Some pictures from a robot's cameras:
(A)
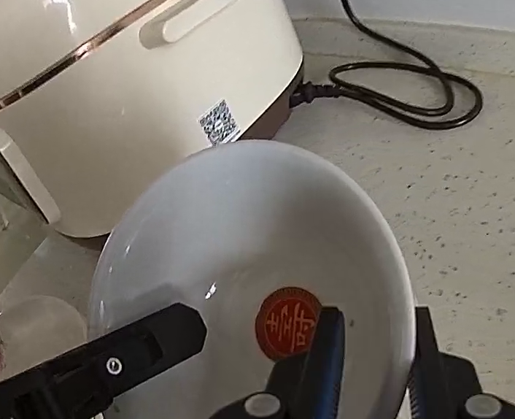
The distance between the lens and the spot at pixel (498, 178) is 26.0 centimetres.
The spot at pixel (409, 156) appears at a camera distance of 30.5 centimetres.
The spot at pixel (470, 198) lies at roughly 26.0 centimetres from the camera.
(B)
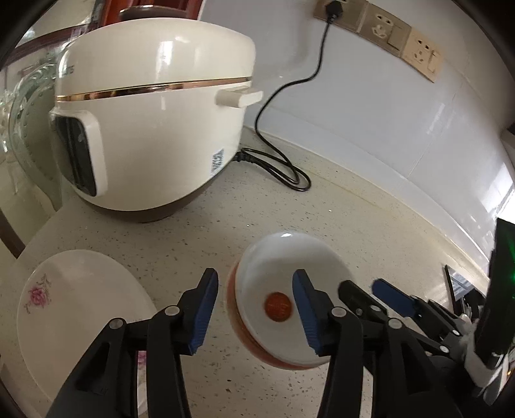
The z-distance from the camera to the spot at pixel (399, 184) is 34.7 centimetres.
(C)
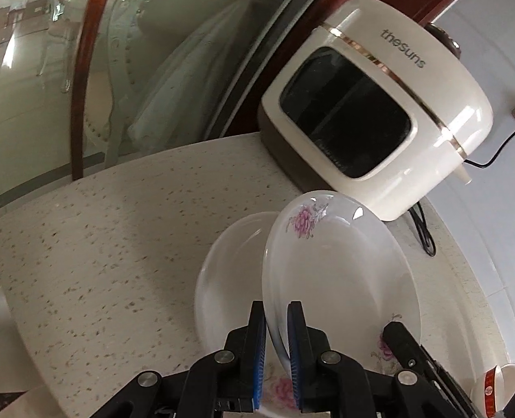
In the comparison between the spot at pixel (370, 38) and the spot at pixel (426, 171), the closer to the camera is the spot at pixel (370, 38).
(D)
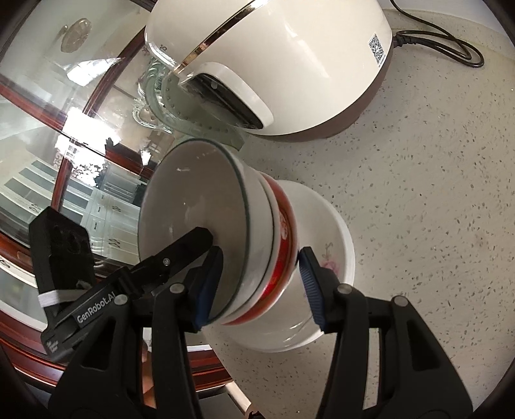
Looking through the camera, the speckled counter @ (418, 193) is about 12.5 centimetres away.
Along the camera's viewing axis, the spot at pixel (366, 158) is 16.7 centimetres out.
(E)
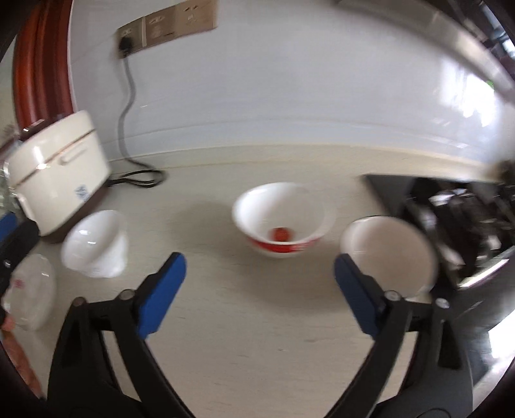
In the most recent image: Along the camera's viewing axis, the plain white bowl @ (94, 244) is 21.9 centimetres out.
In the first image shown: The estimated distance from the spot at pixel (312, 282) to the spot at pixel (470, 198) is 16.0 centimetres.
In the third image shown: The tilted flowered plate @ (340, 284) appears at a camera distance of 16.4 centimetres.
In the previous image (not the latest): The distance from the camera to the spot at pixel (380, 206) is 14.6 centimetres.
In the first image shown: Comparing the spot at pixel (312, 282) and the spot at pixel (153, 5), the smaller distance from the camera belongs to the spot at pixel (312, 282).
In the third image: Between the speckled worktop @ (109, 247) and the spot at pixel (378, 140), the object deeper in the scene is the spot at pixel (378, 140).
